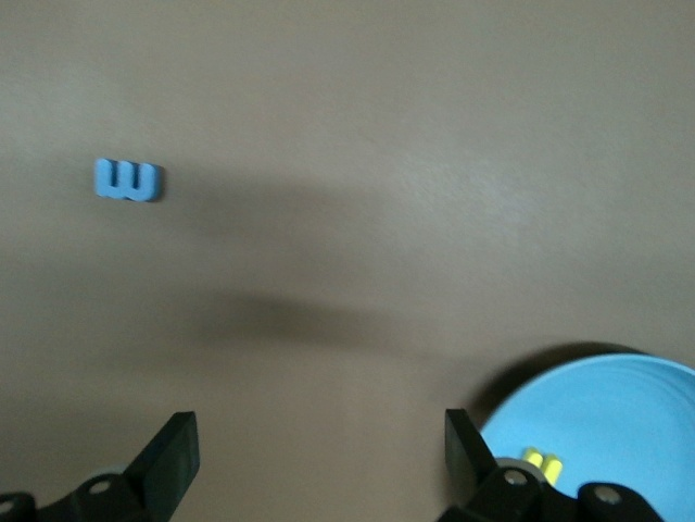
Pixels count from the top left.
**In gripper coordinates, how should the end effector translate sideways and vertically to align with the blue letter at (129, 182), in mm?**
It's 126 mm to the left and 98 mm up in the gripper's frame.

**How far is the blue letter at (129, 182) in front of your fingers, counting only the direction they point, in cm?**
About 11.1 cm, forward only.

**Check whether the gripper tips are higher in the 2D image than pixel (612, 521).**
Yes.

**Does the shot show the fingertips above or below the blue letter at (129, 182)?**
The fingertips appear below the blue letter at (129, 182) in the shot.

